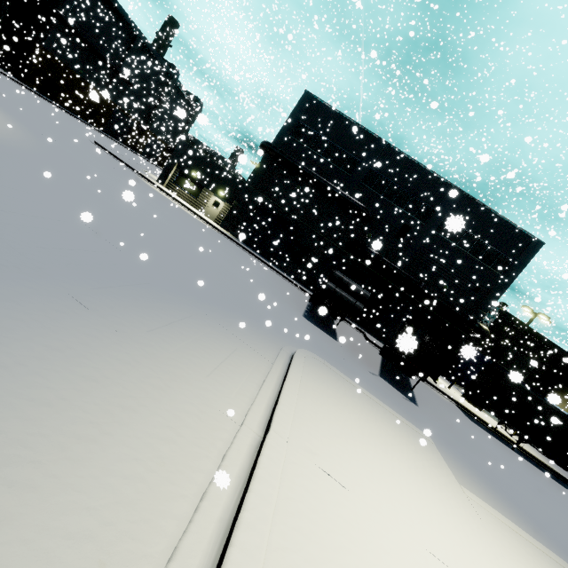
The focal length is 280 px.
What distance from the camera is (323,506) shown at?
12.5 feet

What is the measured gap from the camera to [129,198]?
3.21 metres

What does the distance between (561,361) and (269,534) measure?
152ft

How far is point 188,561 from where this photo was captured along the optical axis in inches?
98.4

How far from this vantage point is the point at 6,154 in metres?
9.21

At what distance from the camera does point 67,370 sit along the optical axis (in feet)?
11.6

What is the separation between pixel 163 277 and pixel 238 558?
6.99 meters

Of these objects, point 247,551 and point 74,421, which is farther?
point 74,421

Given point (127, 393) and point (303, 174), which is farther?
point (303, 174)

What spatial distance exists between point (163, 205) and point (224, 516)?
20.3 metres

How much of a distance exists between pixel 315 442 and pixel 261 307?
732 cm

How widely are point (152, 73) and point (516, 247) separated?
5937 cm

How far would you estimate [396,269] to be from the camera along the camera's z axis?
24.8m

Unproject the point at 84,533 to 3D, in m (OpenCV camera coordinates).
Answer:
(-1.62, 2.03, 2.31)

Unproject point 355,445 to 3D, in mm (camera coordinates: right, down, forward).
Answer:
(1458, 3306, 5797)

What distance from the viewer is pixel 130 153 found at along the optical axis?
4591 centimetres

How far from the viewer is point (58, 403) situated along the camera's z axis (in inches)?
123

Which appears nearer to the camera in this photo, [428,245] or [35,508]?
[35,508]

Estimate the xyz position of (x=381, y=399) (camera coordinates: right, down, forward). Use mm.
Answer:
(3700, 4409, 10812)

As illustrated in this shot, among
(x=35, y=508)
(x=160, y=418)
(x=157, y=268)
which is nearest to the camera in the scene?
(x=35, y=508)

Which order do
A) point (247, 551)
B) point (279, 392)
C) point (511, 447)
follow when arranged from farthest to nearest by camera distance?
point (511, 447)
point (279, 392)
point (247, 551)

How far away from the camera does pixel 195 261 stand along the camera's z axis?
39.3ft

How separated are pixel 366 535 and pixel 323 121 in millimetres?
29256
